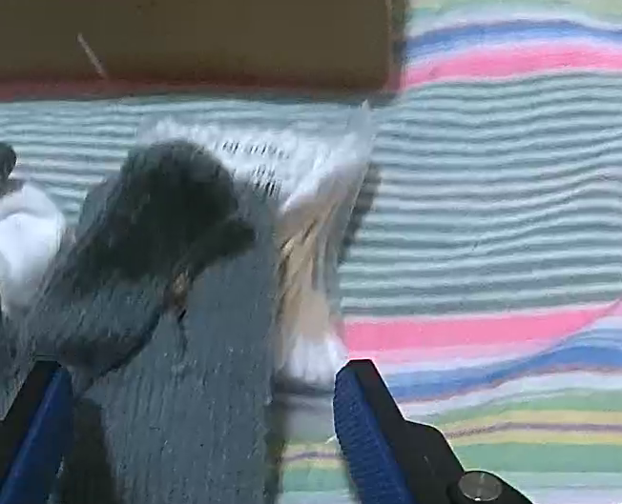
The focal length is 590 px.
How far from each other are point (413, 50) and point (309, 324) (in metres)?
0.11

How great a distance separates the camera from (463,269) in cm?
16.9

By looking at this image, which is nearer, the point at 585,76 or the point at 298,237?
the point at 298,237

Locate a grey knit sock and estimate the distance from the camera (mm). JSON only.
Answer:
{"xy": [155, 319], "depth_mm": 134}

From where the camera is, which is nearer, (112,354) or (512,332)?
(112,354)

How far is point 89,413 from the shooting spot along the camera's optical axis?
0.13 meters

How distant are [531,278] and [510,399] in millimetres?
42

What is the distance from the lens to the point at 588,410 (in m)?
0.13

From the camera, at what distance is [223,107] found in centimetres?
20.1

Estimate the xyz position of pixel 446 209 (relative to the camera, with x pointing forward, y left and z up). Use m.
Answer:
(0.178, -0.042, 0.013)

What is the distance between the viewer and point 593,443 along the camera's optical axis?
0.13 metres

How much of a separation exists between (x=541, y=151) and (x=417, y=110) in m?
0.04

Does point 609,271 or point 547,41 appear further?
point 547,41

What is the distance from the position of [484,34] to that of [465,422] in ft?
0.46

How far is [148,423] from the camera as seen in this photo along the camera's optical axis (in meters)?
0.13

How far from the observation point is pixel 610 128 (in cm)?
18.0

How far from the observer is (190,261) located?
0.14 m

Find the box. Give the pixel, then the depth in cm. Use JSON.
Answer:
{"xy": [136, 14], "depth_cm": 17.9}

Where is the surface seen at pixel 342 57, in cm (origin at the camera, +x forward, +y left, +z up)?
(18.9, -1.2, 6.4)
